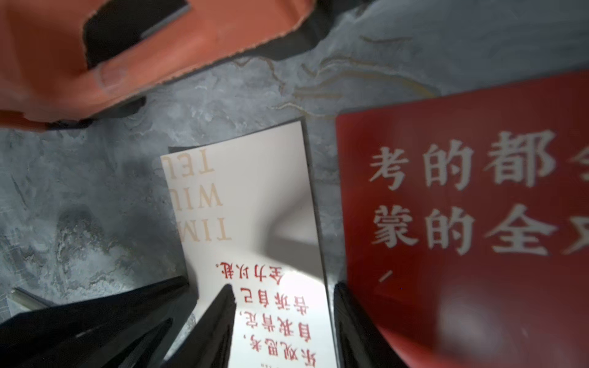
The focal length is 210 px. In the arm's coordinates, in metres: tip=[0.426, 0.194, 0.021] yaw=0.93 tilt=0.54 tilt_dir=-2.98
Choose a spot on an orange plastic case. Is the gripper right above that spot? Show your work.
Orange plastic case: at (143, 54)
Where the gripper would land: (296, 282)
Gap right in the image ≈ -0.045 m
Gap up in the image ≈ 0.095 m
Image right, in the arm's axes = (cos(yaw), sin(yaw)) = (cos(0.93), sin(0.93)) = (0.598, 0.802)
Image up, in the arm's axes = (-sin(yaw), cos(yaw)) = (-0.802, 0.598)
Move = gap right × image right + gap up × image up = -0.045 × (0.598, 0.802) + 0.095 × (-0.802, 0.598) = (-0.103, 0.021) m
Target = tip + move = (0.426, 0.194) + (-0.103, 0.021) = (0.323, 0.215) m
Distance to move = √((-0.103)² + 0.021²) = 0.105 m
Lined up (within 0.02 m)? 0.105 ≥ 0.02, so no
